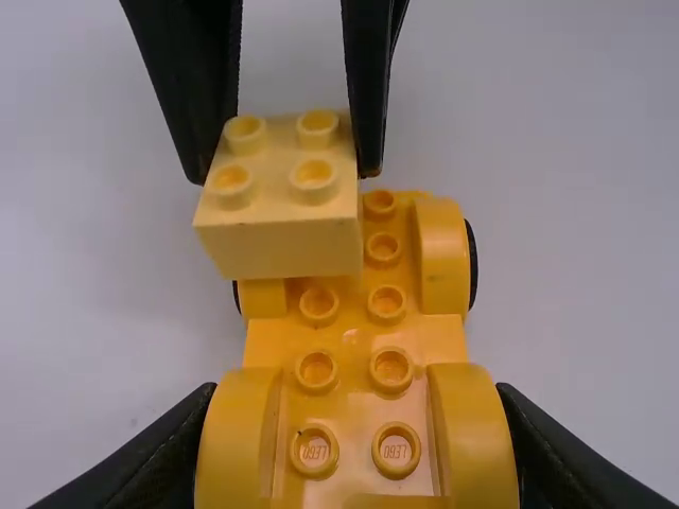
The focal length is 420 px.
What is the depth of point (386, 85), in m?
0.081
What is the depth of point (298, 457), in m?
0.082
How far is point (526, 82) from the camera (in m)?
0.188
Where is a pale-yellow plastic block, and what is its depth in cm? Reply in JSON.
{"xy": [277, 214], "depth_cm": 7.7}
